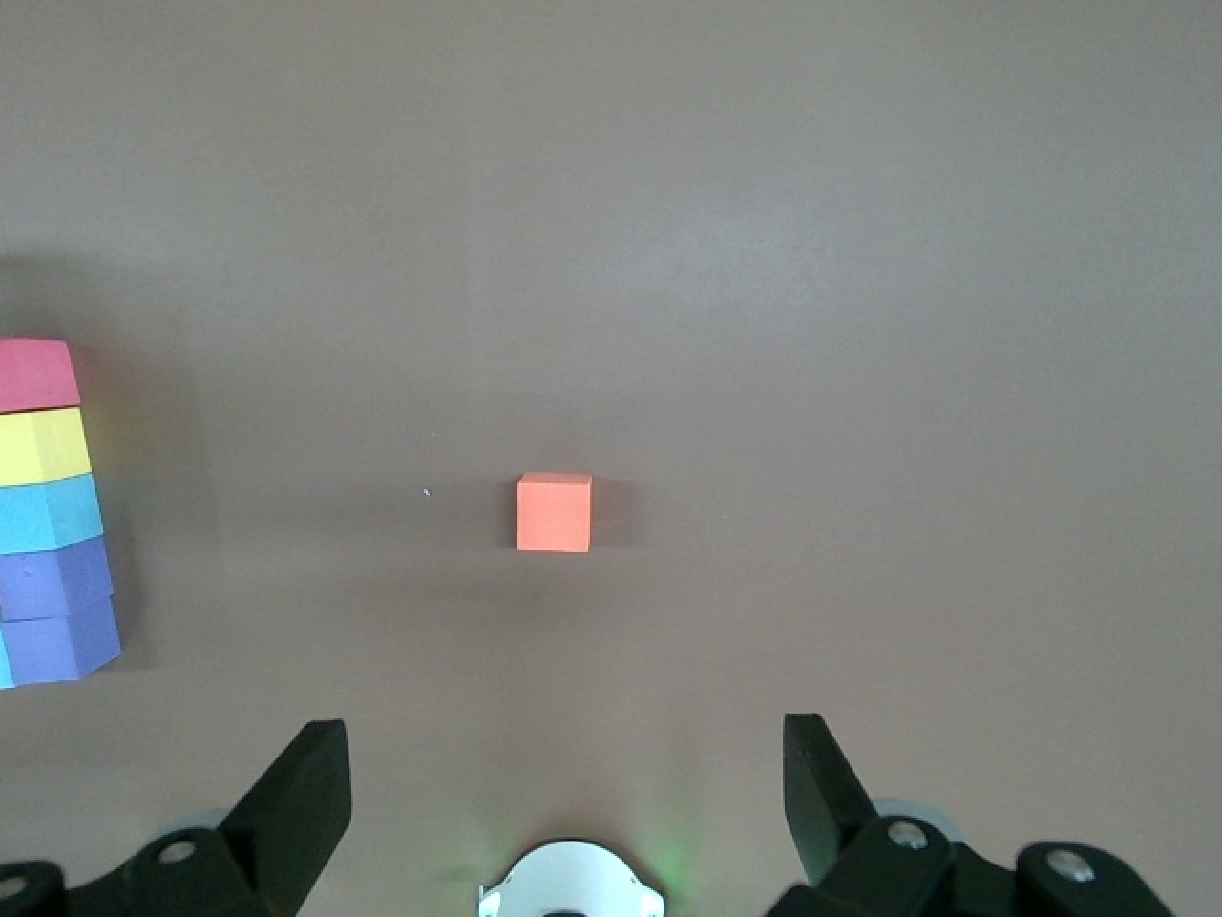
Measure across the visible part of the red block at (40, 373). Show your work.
Physical span ≈ 5.9 cm
Opposite edges: (40, 341), (40, 407)
Apparent span = 407 - 341 = 66 px
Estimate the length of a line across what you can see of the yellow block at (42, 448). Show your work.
Physical span ≈ 6.3 cm
Opposite edges: (39, 410), (46, 483)
Apparent span = sqrt((46 - 39)^2 + (483 - 410)^2) = 73 px
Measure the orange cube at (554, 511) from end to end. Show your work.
Physical span ≈ 6.6 cm
Opposite edges: (554, 474), (554, 551)
Apparent span = 551 - 474 = 77 px
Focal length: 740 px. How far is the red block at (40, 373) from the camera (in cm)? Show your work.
Distance from the camera = focal length * physical span / apparent span = 740 * 5.9 / 66 = 66.2 cm
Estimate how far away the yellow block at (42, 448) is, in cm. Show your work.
Distance from the camera = focal length * physical span / apparent span = 740 * 6.3 / 73 = 63.9 cm
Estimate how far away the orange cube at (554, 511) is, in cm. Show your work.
Distance from the camera = focal length * physical span / apparent span = 740 * 6.6 / 77 = 63.4 cm
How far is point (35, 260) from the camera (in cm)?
66.3
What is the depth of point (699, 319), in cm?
67.2
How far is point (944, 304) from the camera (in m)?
0.668
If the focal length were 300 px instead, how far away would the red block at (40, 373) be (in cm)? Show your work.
Distance from the camera = focal length * physical span / apparent span = 300 * 5.9 / 66 = 26.8 cm
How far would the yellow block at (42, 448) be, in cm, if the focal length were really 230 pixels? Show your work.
Distance from the camera = focal length * physical span / apparent span = 230 * 6.3 / 73 = 19.8 cm
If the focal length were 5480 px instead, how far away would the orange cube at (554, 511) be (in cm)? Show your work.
Distance from the camera = focal length * physical span / apparent span = 5480 * 6.6 / 77 = 469.7 cm
